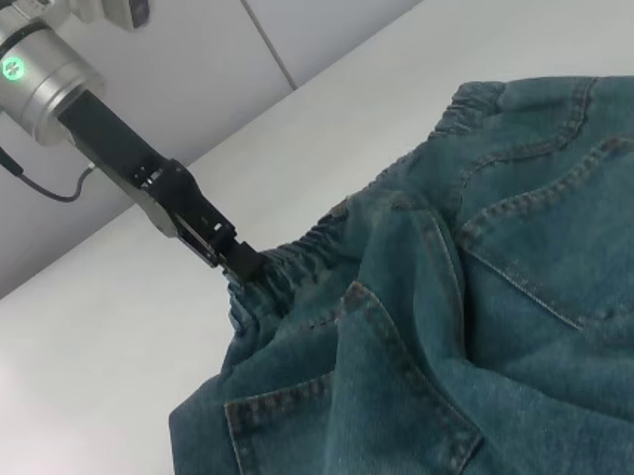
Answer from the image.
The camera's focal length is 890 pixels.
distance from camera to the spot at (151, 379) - 55cm.
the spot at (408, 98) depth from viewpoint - 70cm.
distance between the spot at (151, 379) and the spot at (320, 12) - 43cm.
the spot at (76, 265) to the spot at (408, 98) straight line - 32cm.
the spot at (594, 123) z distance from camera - 48cm.
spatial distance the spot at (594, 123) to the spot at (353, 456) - 22cm.
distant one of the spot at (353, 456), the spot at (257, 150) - The spot at (257, 150).
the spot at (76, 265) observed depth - 79cm.
